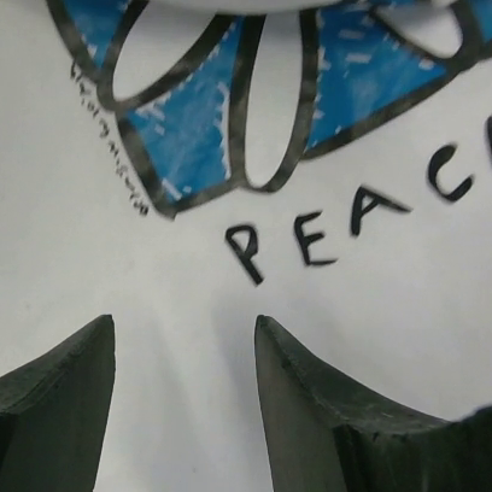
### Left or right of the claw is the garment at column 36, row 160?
left

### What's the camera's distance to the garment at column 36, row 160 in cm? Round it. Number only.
22

